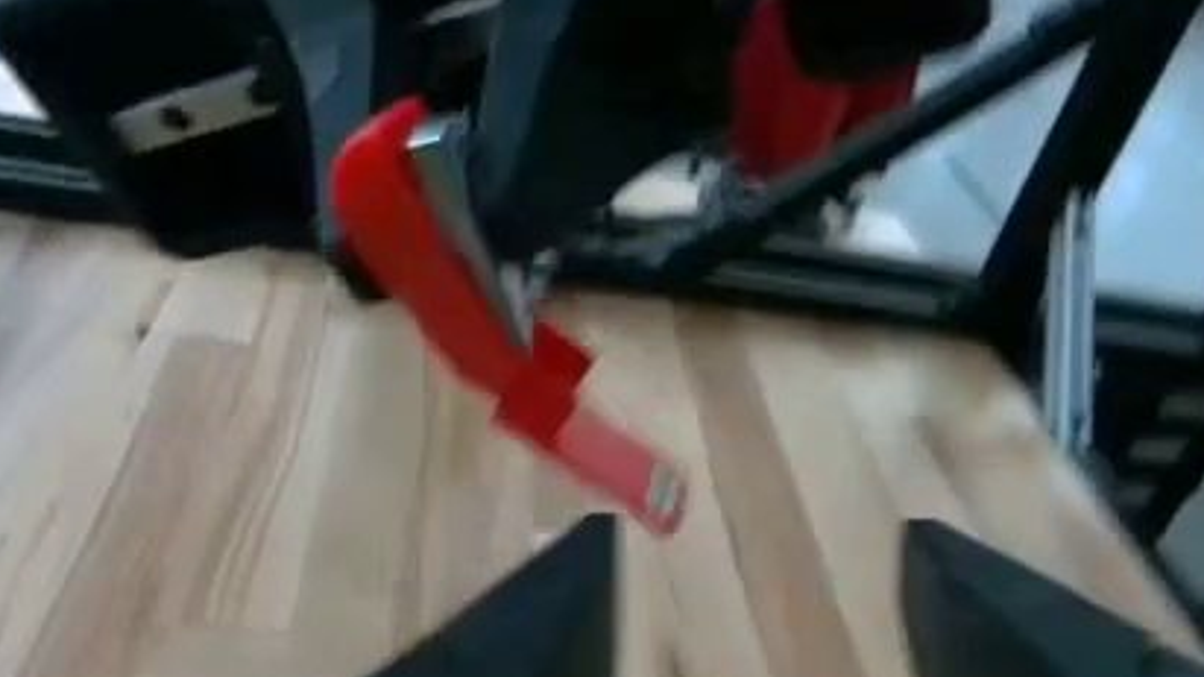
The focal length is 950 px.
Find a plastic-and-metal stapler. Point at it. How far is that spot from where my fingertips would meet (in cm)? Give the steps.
Where the fingertips would meet: at (768, 580), depth ≈ 11.0 cm
Plastic-and-metal stapler: at (493, 317), depth ≈ 13.1 cm
Ahead = object depth - fingertip depth = 13.1 - 11.0 = 2.1 cm
Right of the fingertips ≈ -3.6 cm
Down from the fingertips ≈ -3.2 cm
Straight-line distance = √(ahead² + right² + down²) = √(2.1² + (-3.6)² + (-3.2)²) = 5.3 cm
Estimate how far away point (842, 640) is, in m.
0.399
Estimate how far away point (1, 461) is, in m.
0.359
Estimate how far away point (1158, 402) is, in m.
0.700
